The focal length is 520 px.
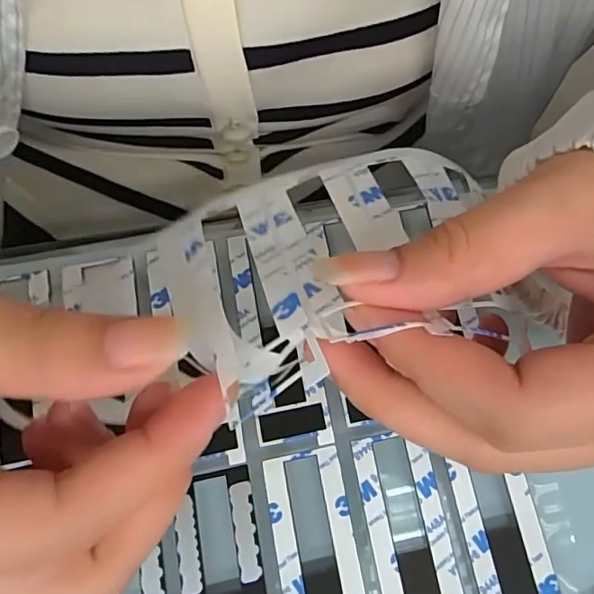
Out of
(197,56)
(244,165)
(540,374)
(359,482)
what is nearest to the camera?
(540,374)

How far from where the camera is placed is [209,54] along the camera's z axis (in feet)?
0.751

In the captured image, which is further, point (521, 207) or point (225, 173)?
point (225, 173)

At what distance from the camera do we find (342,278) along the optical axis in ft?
0.372

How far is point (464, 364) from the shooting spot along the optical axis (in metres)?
0.103

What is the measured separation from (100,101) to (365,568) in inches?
8.78

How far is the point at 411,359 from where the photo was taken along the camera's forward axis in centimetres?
10.8

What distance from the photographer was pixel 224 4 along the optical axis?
218mm

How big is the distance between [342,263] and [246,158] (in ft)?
0.666

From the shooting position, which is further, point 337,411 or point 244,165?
point 244,165

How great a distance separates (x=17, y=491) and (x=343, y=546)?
4.22 inches

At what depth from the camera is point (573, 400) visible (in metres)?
0.091

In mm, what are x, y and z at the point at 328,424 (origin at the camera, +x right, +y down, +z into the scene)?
(13, 48, 189)

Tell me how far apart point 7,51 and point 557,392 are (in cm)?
22.9

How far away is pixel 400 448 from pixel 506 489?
0.134 feet

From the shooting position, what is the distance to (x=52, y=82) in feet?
0.781

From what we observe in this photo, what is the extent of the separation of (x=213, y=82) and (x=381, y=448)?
0.170 m

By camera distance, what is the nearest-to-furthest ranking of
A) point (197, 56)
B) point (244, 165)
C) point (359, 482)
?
point (359, 482) < point (197, 56) < point (244, 165)

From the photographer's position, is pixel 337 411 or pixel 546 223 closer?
pixel 546 223

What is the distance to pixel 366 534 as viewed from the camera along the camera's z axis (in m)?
0.173

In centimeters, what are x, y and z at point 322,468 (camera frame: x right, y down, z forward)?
(1.0, 6.3, 18.3)

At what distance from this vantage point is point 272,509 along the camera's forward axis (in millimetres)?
180

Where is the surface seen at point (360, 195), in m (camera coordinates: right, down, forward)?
(0.021, -0.031, 0.165)
